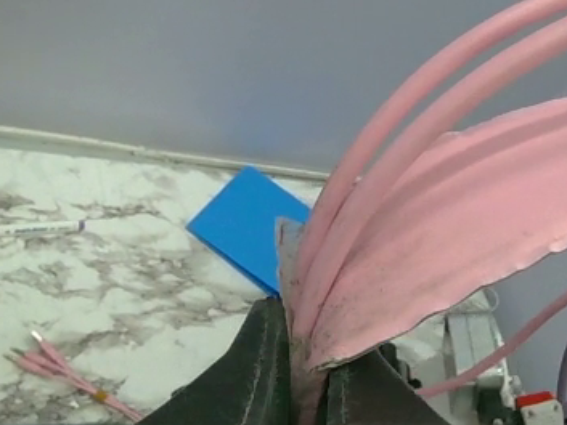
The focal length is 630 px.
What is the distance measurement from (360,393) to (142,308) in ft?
2.134

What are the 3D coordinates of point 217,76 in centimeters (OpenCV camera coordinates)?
(-7.7, -16.1, 76.3)

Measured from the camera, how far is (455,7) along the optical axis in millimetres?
743

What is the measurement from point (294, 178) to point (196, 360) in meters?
0.345

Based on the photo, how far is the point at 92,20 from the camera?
2.161 ft

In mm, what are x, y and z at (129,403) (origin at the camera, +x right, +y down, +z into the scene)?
(-155, 193, 644)

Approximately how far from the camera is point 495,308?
3.331 ft

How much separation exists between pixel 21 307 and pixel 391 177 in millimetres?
619

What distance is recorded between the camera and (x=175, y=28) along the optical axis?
687mm

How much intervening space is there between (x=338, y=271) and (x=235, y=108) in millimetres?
729

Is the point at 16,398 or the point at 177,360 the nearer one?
the point at 16,398

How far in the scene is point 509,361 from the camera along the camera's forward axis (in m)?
0.980

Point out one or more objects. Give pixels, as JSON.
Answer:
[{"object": "band", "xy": [546, 198]}]

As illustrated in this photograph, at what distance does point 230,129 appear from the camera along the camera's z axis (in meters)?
0.857

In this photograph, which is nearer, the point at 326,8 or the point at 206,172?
the point at 326,8

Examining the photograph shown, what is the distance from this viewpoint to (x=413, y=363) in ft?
2.778

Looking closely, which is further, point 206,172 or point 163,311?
point 206,172

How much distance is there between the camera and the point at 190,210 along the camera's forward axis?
0.820 metres
